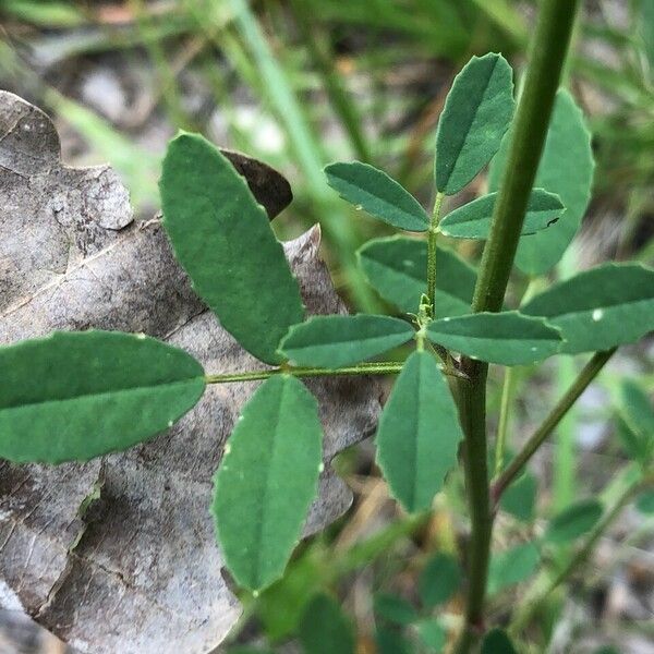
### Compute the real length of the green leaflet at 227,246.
Looks like 2.4 centimetres.

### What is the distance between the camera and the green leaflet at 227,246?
It's roughly 12.1 centimetres from the lens.

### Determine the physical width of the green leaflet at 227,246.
About 0.9 centimetres, judging by the image.

